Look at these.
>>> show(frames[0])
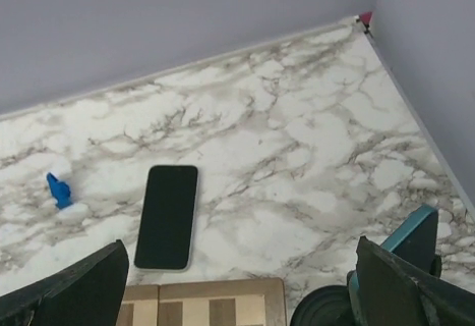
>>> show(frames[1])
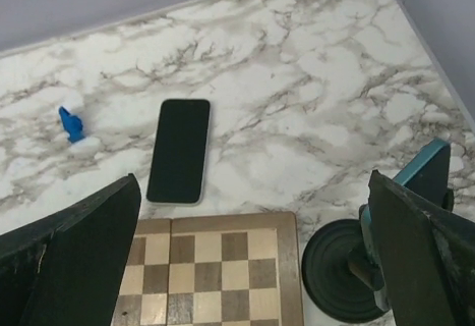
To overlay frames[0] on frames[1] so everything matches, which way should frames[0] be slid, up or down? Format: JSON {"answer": "up"}
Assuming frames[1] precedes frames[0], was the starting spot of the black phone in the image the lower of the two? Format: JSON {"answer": "no"}
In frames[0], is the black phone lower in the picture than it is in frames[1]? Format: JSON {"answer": "yes"}
